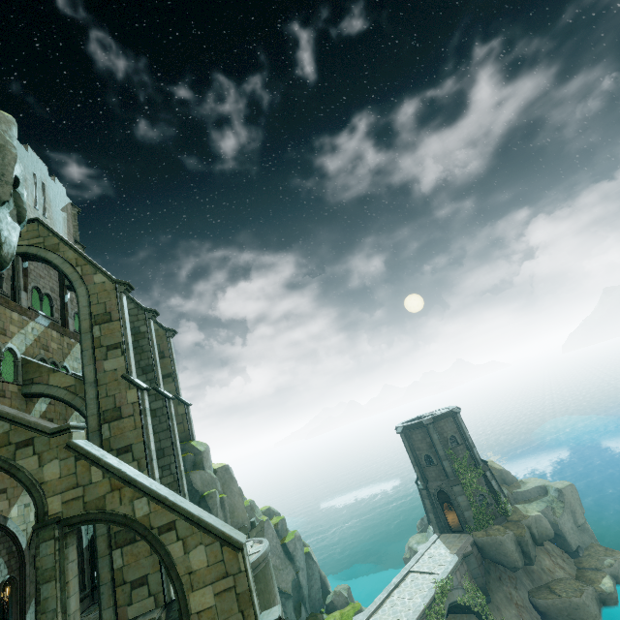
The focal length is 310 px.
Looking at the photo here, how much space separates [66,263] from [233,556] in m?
17.9

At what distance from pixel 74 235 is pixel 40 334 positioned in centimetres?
1421

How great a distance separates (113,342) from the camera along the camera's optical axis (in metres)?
16.8

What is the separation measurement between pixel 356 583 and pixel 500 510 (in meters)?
21.9

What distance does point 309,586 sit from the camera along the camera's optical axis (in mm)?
25062

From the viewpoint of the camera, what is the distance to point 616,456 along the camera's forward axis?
60.4m

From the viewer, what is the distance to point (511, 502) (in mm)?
30359

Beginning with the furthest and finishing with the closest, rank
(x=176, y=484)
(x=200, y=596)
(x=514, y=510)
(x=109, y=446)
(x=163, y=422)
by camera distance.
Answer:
1. (x=514, y=510)
2. (x=163, y=422)
3. (x=176, y=484)
4. (x=109, y=446)
5. (x=200, y=596)

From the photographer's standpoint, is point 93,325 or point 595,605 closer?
point 93,325

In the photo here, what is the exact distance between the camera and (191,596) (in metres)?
9.88

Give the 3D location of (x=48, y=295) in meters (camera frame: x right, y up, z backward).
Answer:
(-17.33, 0.93, -20.58)

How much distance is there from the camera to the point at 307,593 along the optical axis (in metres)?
24.0

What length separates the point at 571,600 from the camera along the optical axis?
21.5 m

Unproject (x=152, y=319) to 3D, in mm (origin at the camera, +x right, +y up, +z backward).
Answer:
(-11283, -660, -22219)

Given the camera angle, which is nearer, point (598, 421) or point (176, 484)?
point (176, 484)

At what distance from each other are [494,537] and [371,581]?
68.7ft

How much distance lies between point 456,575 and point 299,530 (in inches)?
2564

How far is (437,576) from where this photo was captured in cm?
2298

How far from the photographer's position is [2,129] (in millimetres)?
14406

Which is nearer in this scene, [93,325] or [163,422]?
[93,325]

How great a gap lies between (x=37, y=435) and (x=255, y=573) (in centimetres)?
1123

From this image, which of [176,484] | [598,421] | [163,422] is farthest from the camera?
[598,421]

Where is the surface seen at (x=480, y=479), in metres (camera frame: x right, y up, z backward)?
(16.13, -15.95, -29.25)
